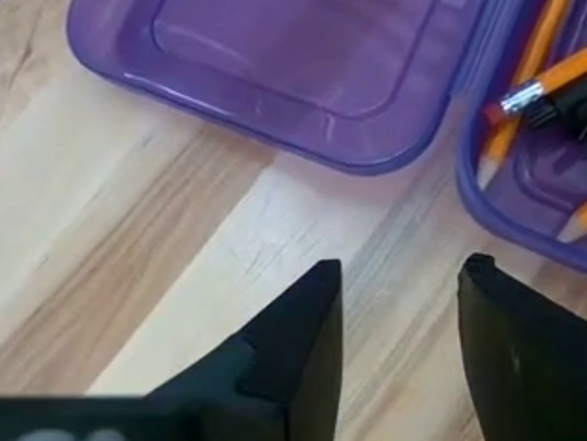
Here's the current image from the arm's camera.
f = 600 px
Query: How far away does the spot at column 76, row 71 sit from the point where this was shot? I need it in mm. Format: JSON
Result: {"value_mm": 231}
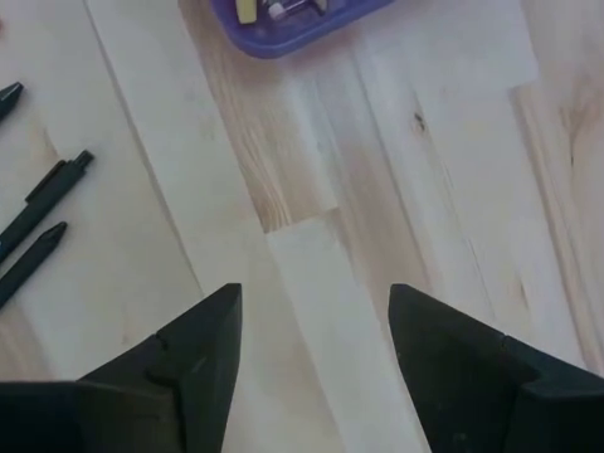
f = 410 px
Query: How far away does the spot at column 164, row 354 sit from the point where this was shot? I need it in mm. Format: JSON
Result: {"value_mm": 65}
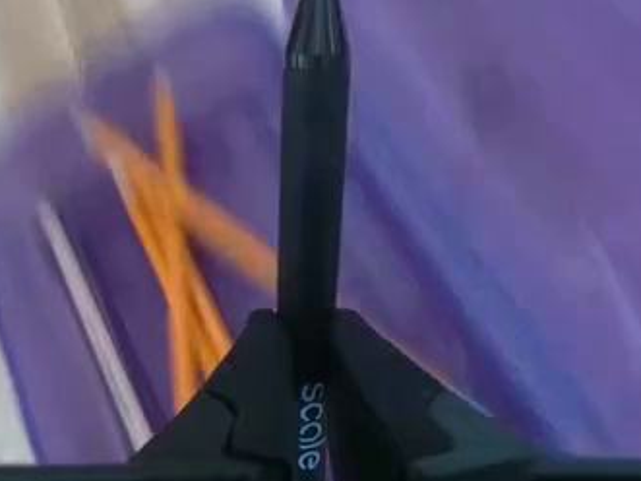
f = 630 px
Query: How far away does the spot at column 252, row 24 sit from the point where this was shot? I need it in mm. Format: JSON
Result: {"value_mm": 254}
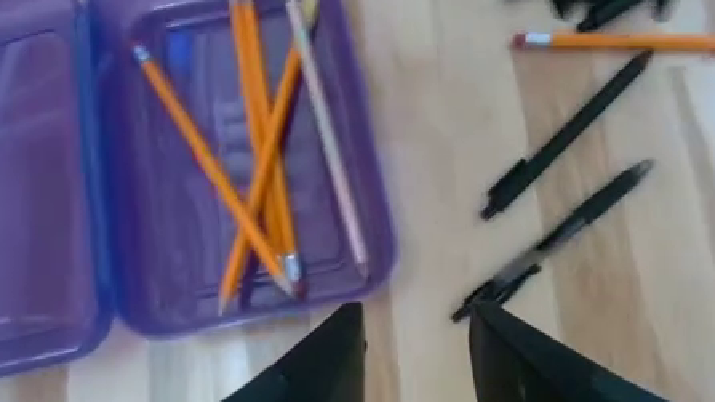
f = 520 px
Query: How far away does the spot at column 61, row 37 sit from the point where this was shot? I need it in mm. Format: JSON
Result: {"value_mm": 321}
